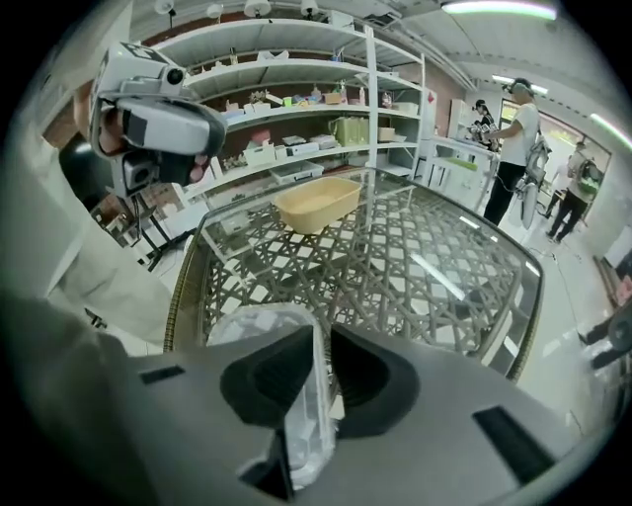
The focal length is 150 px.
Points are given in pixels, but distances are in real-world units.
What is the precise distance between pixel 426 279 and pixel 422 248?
6.2 centimetres

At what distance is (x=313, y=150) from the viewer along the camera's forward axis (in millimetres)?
1203

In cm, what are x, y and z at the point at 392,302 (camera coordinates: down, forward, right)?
(6.2, 16.0, 8.2)

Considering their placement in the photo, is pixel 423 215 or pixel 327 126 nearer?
pixel 423 215

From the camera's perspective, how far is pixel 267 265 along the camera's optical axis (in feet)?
0.75

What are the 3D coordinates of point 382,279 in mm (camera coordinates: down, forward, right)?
(39, 186, 79)

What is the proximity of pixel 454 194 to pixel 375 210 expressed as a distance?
96.33 inches

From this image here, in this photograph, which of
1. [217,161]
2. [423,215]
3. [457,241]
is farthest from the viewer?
[217,161]

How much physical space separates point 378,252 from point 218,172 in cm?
138.8

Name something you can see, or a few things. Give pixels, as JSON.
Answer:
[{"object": "container", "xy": [252, 331]}]

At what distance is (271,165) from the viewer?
1.13 metres

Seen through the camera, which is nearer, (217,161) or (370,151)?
(217,161)

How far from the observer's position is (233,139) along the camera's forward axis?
121.0cm

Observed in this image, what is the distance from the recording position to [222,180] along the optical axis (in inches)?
40.29

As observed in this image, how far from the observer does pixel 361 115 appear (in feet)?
4.83

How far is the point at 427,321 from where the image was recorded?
0.14m

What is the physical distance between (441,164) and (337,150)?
1.02 meters

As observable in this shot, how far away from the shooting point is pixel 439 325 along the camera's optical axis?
0.13 m
